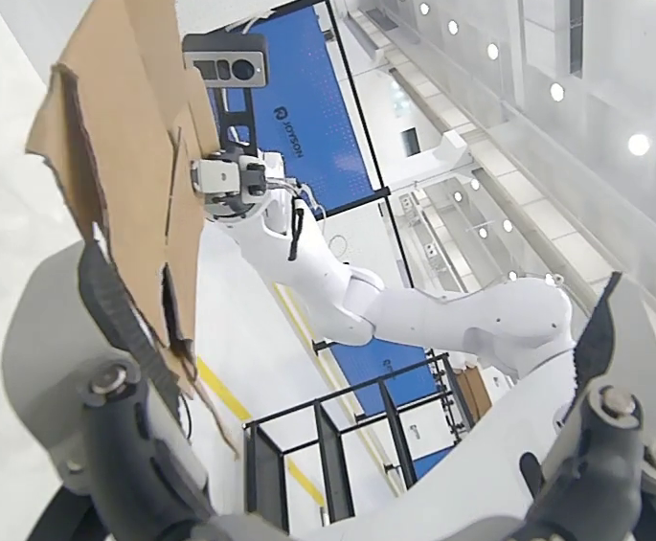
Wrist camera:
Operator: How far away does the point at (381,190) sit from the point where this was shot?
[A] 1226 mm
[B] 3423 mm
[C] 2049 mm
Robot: [B]
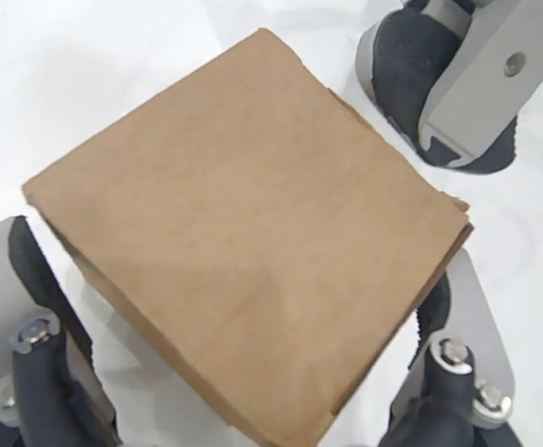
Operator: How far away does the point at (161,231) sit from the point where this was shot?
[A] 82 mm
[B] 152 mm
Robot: [A]
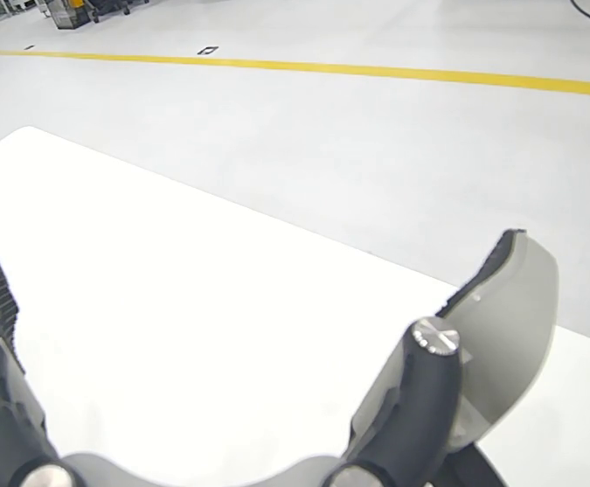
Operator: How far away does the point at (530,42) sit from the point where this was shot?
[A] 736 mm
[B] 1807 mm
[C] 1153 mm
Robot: [B]
